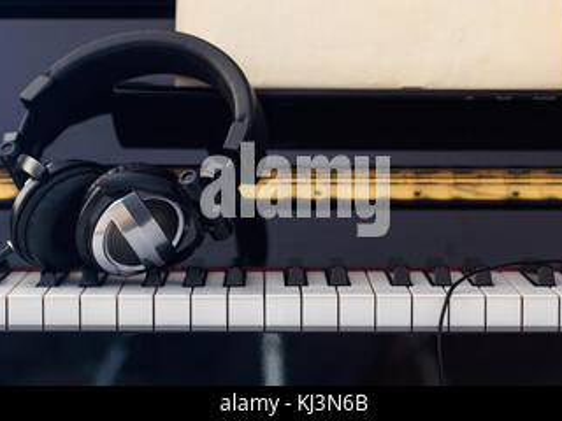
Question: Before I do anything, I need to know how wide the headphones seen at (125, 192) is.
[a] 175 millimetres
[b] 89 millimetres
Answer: [a] 175 millimetres

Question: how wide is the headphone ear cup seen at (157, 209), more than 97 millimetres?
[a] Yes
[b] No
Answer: [b] No

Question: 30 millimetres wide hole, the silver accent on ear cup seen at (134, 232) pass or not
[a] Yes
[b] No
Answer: [b] No

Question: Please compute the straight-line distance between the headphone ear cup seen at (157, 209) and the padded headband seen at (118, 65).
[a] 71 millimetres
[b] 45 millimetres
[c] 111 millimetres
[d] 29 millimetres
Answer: [c] 111 millimetres

